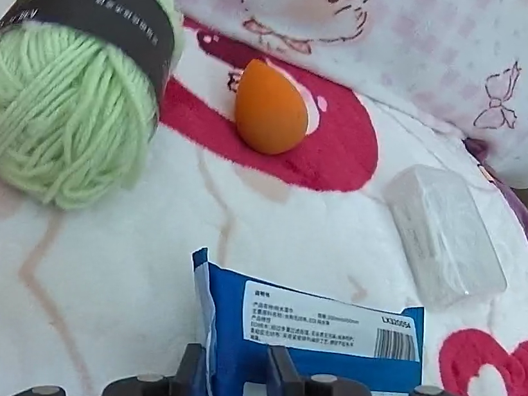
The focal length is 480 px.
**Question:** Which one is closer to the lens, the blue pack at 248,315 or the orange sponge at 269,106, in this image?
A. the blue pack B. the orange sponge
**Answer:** A. the blue pack

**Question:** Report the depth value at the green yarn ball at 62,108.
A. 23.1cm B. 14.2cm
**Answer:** B. 14.2cm

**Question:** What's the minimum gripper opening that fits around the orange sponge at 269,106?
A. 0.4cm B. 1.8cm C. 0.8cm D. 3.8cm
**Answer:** D. 3.8cm

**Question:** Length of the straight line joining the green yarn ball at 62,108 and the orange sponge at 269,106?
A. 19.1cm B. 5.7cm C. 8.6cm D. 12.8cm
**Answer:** D. 12.8cm

